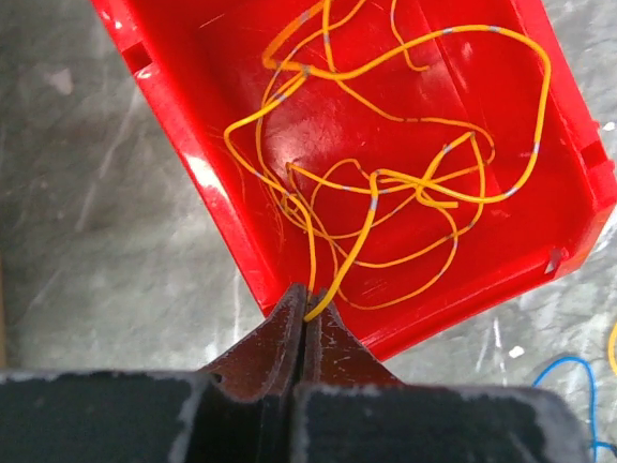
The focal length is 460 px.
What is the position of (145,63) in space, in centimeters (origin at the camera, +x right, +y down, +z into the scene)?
(-4.8, -5.0, 14.1)

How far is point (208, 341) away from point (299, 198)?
0.287 feet

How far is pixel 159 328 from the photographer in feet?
0.77

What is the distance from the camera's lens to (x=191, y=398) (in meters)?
0.03

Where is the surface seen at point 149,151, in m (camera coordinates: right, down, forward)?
(-0.074, -0.037, 0.221)

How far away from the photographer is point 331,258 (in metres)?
0.22

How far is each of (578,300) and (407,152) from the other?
120 millimetres

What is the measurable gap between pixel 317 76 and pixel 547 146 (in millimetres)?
104

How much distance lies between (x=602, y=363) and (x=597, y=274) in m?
0.05

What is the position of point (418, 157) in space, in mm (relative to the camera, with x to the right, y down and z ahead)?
(52, -35, 215)

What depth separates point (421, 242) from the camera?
0.22m

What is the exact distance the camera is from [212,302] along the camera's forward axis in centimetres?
23.3

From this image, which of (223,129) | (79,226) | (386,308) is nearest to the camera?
(223,129)

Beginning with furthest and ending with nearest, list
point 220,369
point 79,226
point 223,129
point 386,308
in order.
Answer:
point 79,226, point 386,308, point 223,129, point 220,369

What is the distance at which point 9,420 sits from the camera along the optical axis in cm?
3.3

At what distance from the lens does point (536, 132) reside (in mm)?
154

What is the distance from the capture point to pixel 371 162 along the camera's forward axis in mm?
215

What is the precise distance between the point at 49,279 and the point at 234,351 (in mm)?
179

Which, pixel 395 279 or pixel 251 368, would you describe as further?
pixel 395 279

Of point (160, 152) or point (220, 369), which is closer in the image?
point (220, 369)

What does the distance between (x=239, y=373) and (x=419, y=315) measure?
125 millimetres

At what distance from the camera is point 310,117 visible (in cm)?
21.3

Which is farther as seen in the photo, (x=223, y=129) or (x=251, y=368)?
(x=223, y=129)
